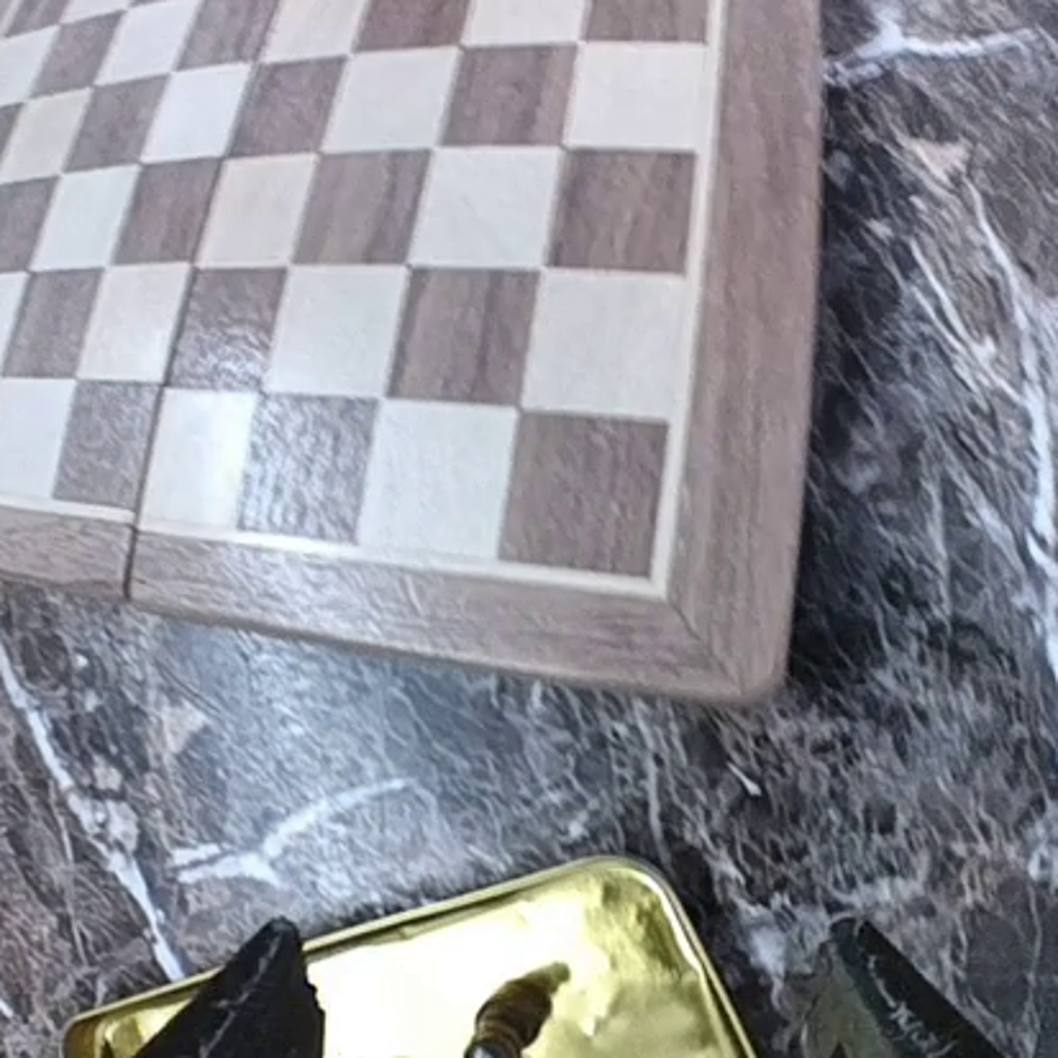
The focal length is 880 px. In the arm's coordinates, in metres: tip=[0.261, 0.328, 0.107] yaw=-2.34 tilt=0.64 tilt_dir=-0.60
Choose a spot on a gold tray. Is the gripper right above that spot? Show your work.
Gold tray: at (641, 1054)
Where the gripper would land: (622, 834)
Offset right in the image ≈ 0.005 m
Offset up in the image ≈ -0.054 m
Image right, in the arm's axes = (cos(yaw), sin(yaw)) = (cos(-2.34), sin(-2.34)) = (-0.696, -0.718)
Image up, in the arm's axes = (-sin(yaw), cos(yaw)) = (0.718, -0.696)
Move = offset right · image right + offset up · image up = 0.005 · (-0.696, -0.718) + (-0.054) · (0.718, -0.696) = (-0.042, 0.034) m
Target = tip + move = (0.261, 0.328) + (-0.042, 0.034) = (0.219, 0.362) m
Length of the move = √((-0.042)² + 0.034²) = 0.054 m
Lined up (within 0.02 m)? 0.054 ≥ 0.02, so no
